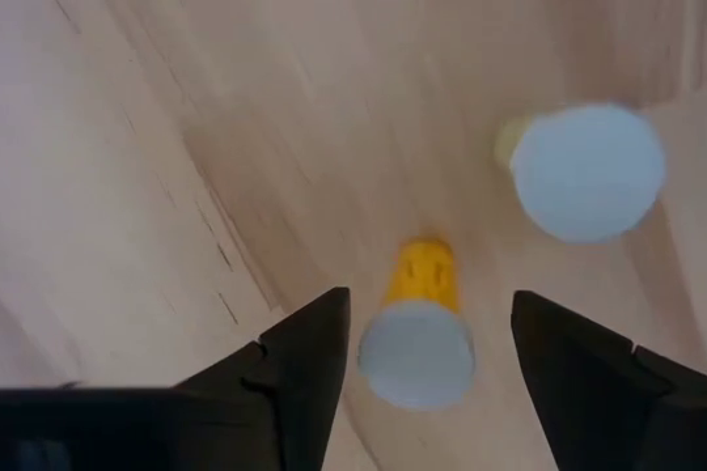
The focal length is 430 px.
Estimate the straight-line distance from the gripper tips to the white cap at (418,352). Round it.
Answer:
approximately 2 cm
